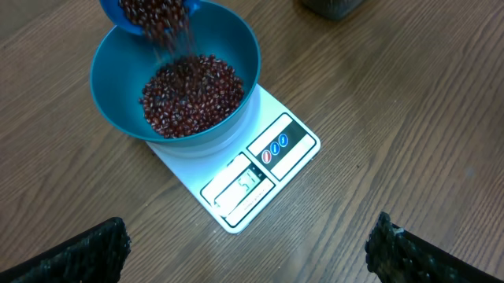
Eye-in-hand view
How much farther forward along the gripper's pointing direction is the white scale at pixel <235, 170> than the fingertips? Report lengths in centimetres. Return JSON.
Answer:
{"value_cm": 17.9}
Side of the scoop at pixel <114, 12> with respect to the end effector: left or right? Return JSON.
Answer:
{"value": "left"}
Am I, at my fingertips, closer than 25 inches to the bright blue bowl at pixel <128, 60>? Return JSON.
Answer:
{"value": true}
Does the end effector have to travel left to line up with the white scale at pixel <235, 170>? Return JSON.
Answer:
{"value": true}
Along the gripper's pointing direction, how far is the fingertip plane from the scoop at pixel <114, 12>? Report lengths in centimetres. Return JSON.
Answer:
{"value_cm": 17.2}
